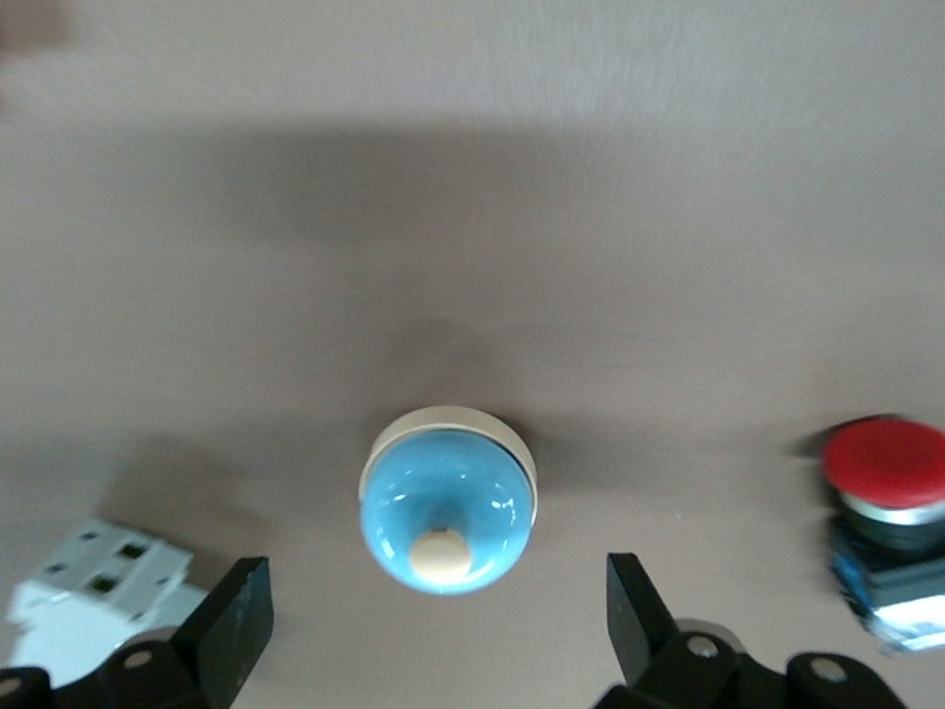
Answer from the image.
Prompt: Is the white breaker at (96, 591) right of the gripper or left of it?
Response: left

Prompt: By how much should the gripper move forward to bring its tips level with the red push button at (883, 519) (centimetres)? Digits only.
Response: 0.9

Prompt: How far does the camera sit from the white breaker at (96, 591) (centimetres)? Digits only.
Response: 20.3

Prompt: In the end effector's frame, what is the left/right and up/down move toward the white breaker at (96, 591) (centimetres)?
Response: 12.5 to the left / 2.9 down

